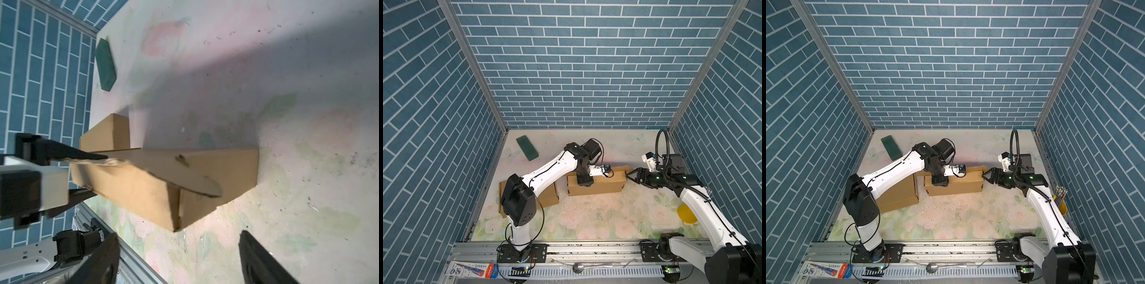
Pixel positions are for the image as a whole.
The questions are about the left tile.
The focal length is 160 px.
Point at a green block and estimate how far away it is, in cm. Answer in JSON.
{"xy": [106, 65], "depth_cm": 55.7}
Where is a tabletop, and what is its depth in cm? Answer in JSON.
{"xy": [314, 98], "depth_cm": 19.3}
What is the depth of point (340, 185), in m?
0.174
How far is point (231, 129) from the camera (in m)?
0.261
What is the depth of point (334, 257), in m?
0.173
